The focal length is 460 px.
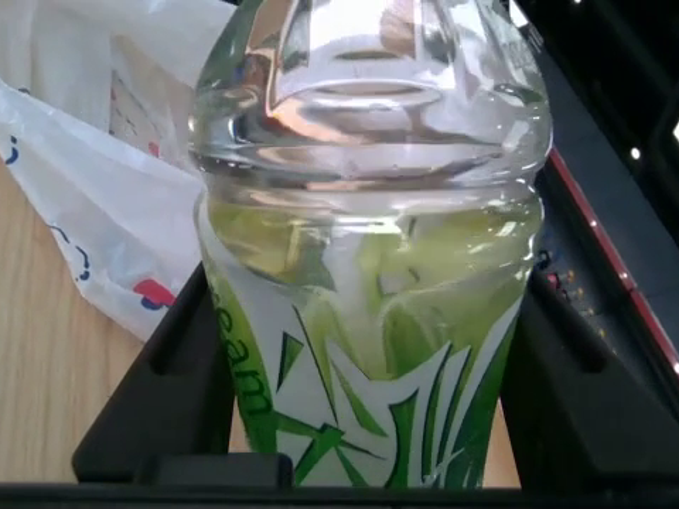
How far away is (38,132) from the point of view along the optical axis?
0.171 m

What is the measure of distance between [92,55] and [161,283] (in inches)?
7.37

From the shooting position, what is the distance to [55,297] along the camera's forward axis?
20.3 centimetres

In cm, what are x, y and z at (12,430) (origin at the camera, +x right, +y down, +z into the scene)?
(-12.0, 6.5, 16.4)

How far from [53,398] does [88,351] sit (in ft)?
0.093

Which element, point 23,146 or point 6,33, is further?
point 6,33

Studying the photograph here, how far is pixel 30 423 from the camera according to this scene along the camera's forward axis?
171 mm

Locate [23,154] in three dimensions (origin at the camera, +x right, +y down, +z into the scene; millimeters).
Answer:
(-119, -38, 169)

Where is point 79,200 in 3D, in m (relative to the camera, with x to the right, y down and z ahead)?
(-0.105, -0.022, 0.182)

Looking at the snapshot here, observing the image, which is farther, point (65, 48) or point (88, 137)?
point (65, 48)

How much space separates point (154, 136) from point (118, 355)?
18.9cm

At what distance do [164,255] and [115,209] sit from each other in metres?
0.029

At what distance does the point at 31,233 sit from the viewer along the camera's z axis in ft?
0.669

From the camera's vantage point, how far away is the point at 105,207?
0.187 metres

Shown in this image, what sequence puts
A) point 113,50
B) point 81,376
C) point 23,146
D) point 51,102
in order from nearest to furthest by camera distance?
point 23,146 < point 81,376 < point 51,102 < point 113,50

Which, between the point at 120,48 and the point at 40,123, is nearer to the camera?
the point at 40,123

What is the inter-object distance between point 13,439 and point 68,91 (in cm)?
19.4

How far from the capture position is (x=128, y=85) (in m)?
0.333

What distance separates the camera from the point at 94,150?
0.600ft

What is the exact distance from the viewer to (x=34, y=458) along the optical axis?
0.168 m

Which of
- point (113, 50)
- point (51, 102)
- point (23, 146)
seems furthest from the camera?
point (113, 50)

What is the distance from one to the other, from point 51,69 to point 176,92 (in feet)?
0.439

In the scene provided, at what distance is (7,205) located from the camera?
0.199m
